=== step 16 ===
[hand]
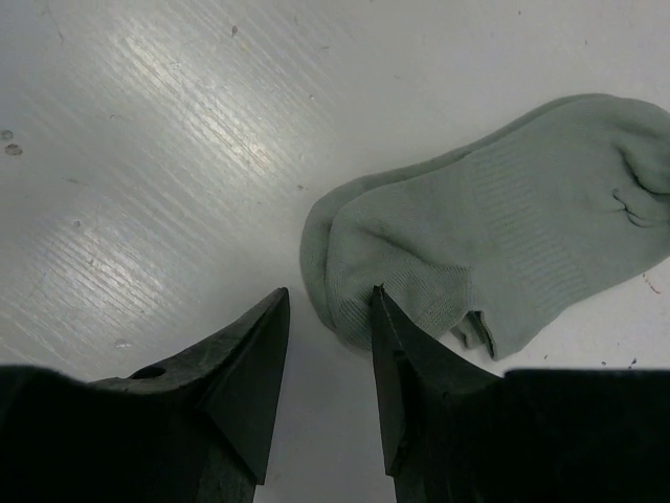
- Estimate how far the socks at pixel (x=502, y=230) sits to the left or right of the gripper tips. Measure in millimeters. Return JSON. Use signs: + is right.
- {"right_mm": 70}
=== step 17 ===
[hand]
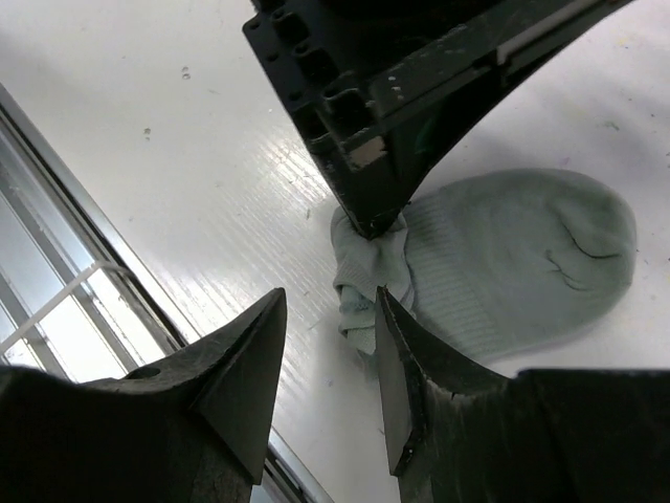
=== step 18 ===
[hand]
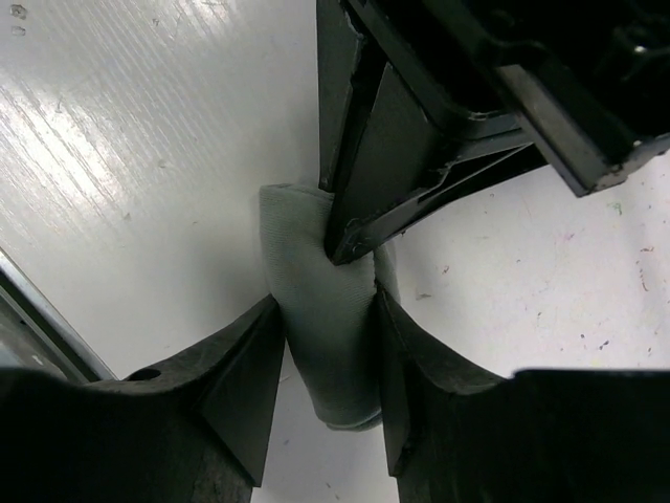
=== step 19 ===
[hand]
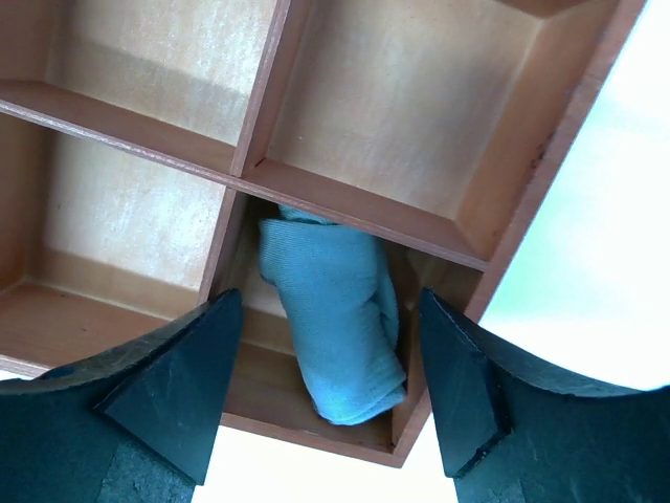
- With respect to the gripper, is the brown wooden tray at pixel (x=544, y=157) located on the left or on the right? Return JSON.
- {"estimate": "right"}
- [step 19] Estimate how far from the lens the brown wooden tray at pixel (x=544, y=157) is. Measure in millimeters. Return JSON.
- {"estimate_mm": 115}
